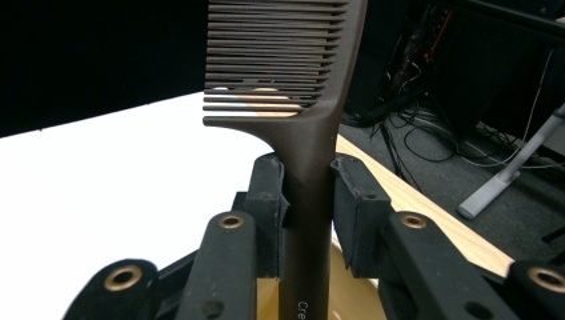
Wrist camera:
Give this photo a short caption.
Robot gripper holding a dark comb
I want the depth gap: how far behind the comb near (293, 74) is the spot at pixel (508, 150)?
1439 millimetres
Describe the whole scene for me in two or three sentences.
A black gripper holds a dark comb upright by its handle, with the teeth pointing to the left. Behind it is a bright white surface with a light wood edge, and something yellowish sits below the comb. On the right, cables and a pale metal leg can be seen over a dark grey carpet.
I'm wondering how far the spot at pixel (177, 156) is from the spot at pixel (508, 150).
1790 millimetres
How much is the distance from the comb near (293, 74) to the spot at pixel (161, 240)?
217 millimetres
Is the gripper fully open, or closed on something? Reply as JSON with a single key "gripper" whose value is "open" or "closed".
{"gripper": "closed"}
